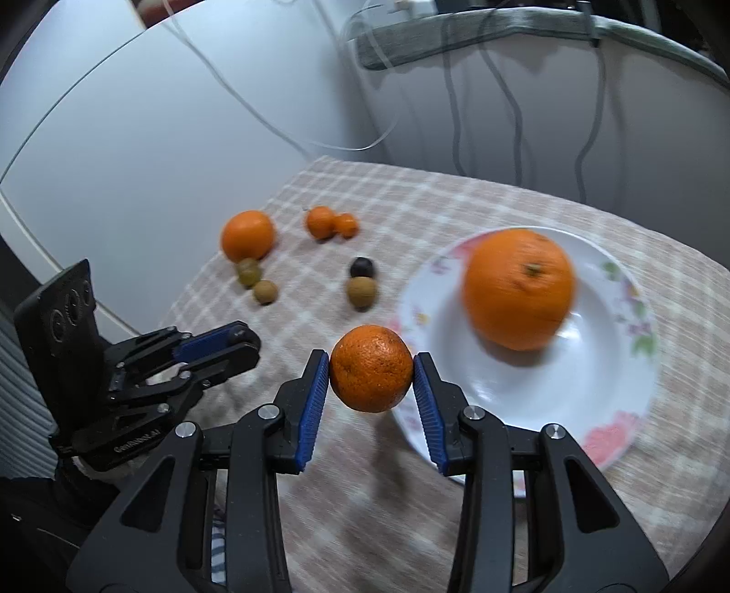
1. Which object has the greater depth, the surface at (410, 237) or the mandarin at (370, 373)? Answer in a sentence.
Measured from the camera, the farther of the surface at (410, 237) and the mandarin at (370, 373) is the surface at (410, 237).
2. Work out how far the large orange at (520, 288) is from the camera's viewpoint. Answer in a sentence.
From the viewpoint of this photo, the large orange at (520, 288) is 12.8cm away.
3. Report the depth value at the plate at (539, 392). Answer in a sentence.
The estimated depth of the plate at (539, 392) from the camera is 14.1cm.
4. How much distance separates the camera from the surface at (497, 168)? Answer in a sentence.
From the lens, the surface at (497, 168) is about 43.9cm away.
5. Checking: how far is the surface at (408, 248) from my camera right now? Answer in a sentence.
The surface at (408, 248) appears at a camera distance of 26.0cm.
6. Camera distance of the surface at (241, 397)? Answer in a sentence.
The photo places the surface at (241, 397) at a depth of 22.0cm.
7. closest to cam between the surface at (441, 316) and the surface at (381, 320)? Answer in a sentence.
In this photo, of the surface at (441, 316) and the surface at (381, 320), the one closer to the camera is the surface at (441, 316).
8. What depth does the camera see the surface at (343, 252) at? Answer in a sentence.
The surface at (343, 252) appears at a camera distance of 28.9cm.
